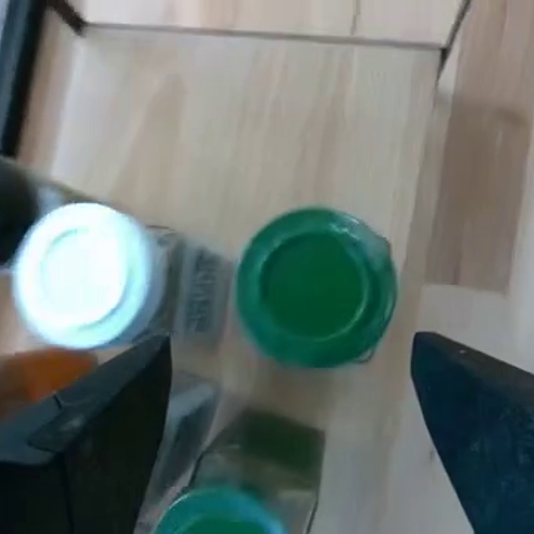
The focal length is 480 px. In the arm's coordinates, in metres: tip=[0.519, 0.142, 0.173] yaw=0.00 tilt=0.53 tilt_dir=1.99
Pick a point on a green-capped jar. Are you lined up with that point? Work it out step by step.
Green-capped jar: pixel (318, 289)
Where the gripper would land: (298, 351)
Error right in the image: about 0.006 m
Error up in the image: about 0.016 m
Image right, in the arm's axes = (cos(yaw), sin(yaw)) = (cos(0.00), sin(0.00)) = (1.000, 0.000)
Image up, in the arm's axes = (-sin(yaw), cos(yaw)) = (0.000, 1.000)
Move = error right * image right + error up * image up = 0.006 * (1.000, 0.000) + 0.016 * (0.000, 1.000) = (0.006, 0.016) m
New position = tip + move = (0.519, 0.142) + (0.006, 0.016) = (0.525, 0.158) m
Distance to move = sqrt(0.006^2 + 0.016^2) = 0.017 m
Lined up (within 0.02 m)? 0.017 < 0.02, so yes
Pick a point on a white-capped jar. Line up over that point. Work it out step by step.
White-capped jar: pixel (82, 275)
Where the gripper would land: (298, 351)
Error right in the image: about -0.064 m
Error up in the image: about 0.022 m
Image right, in the arm's axes = (cos(yaw), sin(yaw)) = (cos(0.00), sin(0.00)) = (1.000, 0.000)
Image up, in the arm's axes = (-sin(yaw), cos(yaw)) = (0.000, 1.000)
Move = error right * image right + error up * image up = -0.064 * (1.000, 0.000) + 0.022 * (0.000, 1.000) = (-0.064, 0.022) m
New position = tip + move = (0.519, 0.142) + (-0.064, 0.022) = (0.455, 0.164) m
Distance to move = sqrt((-0.064)^2 + 0.022^2) = 0.068 m
Already lined up (within 0.02 m)? 0.068 >= 0.02, so no
